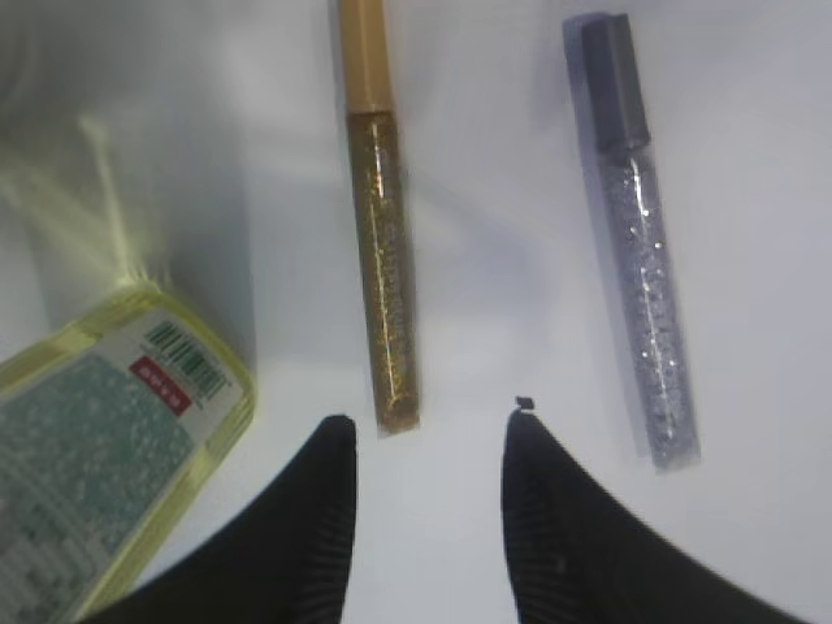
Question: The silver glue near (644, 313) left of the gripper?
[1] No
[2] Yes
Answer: [1] No

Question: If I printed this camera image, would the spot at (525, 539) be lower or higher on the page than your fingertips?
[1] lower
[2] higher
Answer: [1] lower

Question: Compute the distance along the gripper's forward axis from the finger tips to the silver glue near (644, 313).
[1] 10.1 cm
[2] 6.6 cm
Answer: [2] 6.6 cm

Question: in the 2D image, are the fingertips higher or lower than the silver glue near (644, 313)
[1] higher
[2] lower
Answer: [2] lower

